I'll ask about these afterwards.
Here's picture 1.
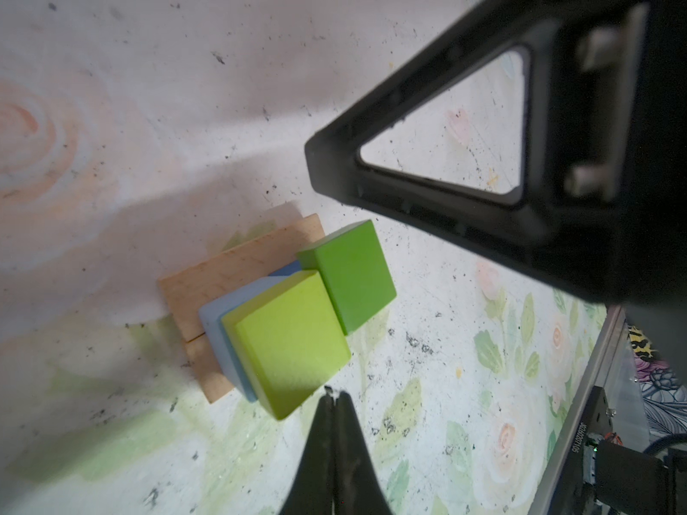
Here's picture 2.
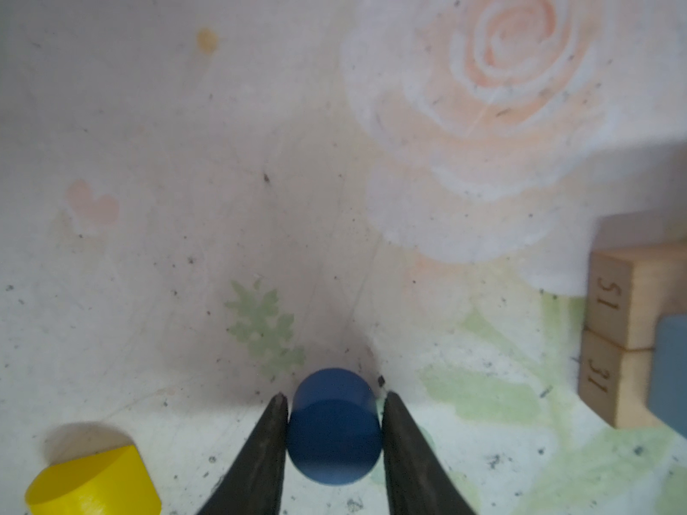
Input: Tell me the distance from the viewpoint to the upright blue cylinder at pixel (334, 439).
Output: 3 inches
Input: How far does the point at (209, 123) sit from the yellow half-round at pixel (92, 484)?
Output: 5 inches
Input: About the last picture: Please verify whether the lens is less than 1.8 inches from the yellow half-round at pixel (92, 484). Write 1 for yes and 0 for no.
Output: 0
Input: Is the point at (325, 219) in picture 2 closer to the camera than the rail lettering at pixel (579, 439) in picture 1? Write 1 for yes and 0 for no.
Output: 1
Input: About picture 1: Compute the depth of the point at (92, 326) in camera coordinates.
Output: 4 inches
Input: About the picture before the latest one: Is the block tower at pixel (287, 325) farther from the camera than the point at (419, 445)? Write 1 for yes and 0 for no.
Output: 0
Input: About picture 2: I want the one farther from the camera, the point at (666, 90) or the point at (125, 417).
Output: the point at (125, 417)
